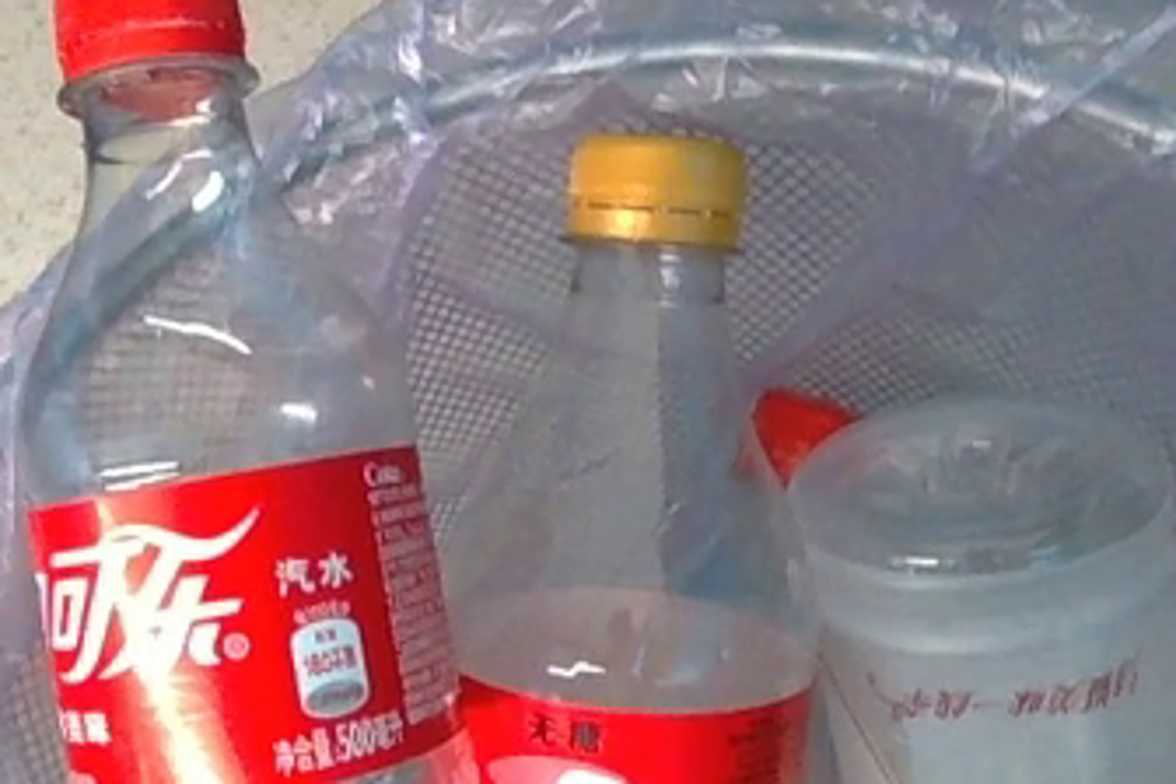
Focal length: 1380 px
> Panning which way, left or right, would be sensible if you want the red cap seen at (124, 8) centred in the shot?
Left
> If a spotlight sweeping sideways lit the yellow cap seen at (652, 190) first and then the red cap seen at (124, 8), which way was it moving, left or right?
Left
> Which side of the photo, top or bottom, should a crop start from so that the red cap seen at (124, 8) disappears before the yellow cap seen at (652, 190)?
Top
